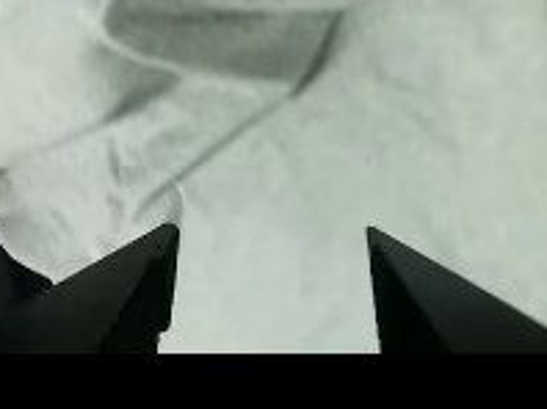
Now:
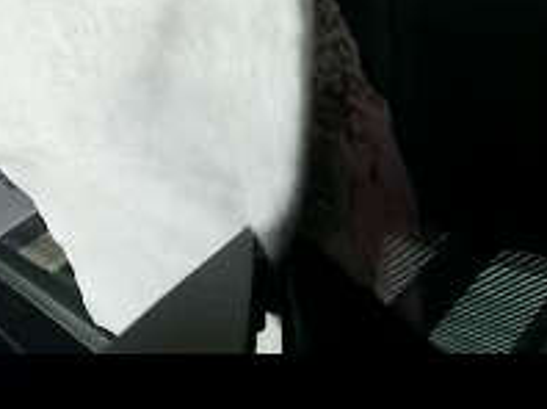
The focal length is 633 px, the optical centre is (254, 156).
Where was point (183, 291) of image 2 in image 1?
on the gripper
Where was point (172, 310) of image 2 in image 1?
on the gripper
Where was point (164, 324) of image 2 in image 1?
on the gripper
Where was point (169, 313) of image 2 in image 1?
on the gripper
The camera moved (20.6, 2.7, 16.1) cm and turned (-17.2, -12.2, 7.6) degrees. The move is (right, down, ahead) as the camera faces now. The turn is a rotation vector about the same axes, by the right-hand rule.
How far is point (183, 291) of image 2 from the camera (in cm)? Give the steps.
In image 1: it moves with the camera, so can't triangulate
Depth by eye ~ 14.7 cm
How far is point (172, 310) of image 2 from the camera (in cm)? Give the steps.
In image 1: it moves with the camera, so can't triangulate
Depth by eye ~ 13.8 cm
